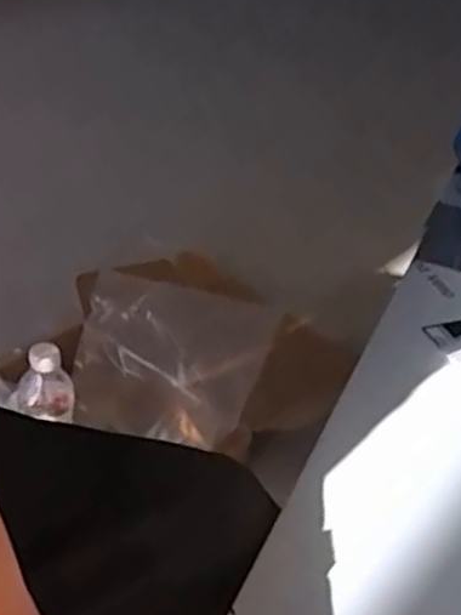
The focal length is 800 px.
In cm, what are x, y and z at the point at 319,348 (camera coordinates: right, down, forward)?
(15.0, 7.0, 133.4)

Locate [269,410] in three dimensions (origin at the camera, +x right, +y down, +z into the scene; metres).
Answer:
(0.071, 0.187, 1.429)

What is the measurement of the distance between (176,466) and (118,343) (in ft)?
2.276

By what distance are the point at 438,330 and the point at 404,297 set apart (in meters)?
0.052

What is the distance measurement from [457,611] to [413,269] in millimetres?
332

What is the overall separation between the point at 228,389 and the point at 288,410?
1.186 ft

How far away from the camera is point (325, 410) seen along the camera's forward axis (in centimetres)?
135.1

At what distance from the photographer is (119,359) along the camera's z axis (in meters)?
1.110

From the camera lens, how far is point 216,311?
1.131 meters

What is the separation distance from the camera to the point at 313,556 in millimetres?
420

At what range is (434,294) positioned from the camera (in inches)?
25.05

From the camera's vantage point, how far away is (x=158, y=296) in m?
1.135

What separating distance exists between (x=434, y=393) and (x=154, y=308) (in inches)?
25.27

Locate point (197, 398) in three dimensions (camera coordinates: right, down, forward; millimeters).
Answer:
(-44, 122, 1065)

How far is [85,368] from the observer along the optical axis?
1.169 meters

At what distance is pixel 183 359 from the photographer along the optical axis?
109.1 centimetres

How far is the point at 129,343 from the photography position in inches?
43.85

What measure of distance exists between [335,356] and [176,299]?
1.034ft
